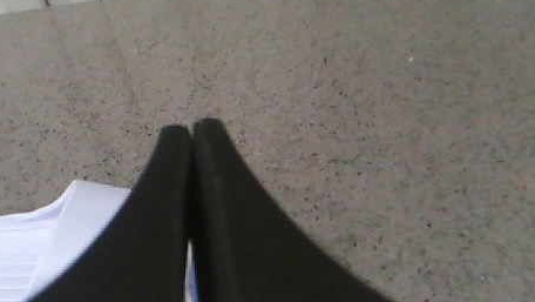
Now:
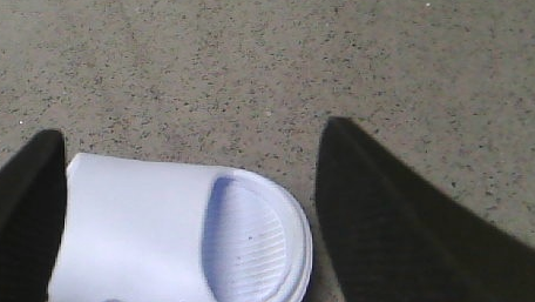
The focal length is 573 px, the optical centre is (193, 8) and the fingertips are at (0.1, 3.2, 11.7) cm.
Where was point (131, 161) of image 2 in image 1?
[124, 189]
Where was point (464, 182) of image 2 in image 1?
[439, 224]
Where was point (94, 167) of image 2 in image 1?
[89, 193]
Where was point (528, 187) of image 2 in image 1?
[498, 230]
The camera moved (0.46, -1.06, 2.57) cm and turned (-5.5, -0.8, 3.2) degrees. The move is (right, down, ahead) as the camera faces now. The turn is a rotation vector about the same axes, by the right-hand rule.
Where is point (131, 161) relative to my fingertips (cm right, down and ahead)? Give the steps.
In image 1: (124, 189)
Lens distortion: small
Corrected for the turn = (124, 189) rotated by (5.5, 0.8, -3.2) degrees = (142, 133)
Shift in y = 133 - 161 = -28 px
Pixels from centre = 133 - 8 = 125 px
Depth = (focal length * move down - pixels from centre * move ahead) / shift = (573 * (-1.06) - 125 * 2.57) / (-28) = (-607.38 - 321.25) / (-28) = -928.63 / (-28) = 33.2 cm
Right of the camera = (x - centre x) * depth / focal length = (131 - 193) * 33.2 / 573 = -3.6 cm
Down from the camera = (y - centre y) * depth / focal length = (161 - 8) * 33.2 / 573 = 8.9 cm
Offset = (right, down, depth) - fingertips = (-3.6, 8.9, 33.2) - (0.1, 3.2, 11.7) = (-3.7, 5.7, 21.5) cm
Is that point where the fingertips would close? no
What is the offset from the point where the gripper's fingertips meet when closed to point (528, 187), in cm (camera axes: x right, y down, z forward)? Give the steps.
In image 1: (498, 230)
Lens distortion: small
Corrected for the turn = (498, 230) rotated by (5.5, 0.8, -3.2) degrees = (509, 153)
Shift in y = 153 - 187 = -34 px
Pixels from centre = 153 - 8 = 145 px
Depth = (focal length * move down - pixels from centre * move ahead) / shift = (573 * (-1.06) - 145 * 2.57) / (-34) = (-607.38 - 372.65) / (-34) = -980.03 / (-34) = 28.8 cm
Right of the camera ≈ 16.7 cm
Down from the camera ≈ 8.9 cm
Offset = (right, down, depth) - fingertips = (16.7, 8.9, 28.8) - (0.1, 3.2, 11.7) = (16.6, 5.7, 17.1) cm
Is that point where the fingertips would close? no
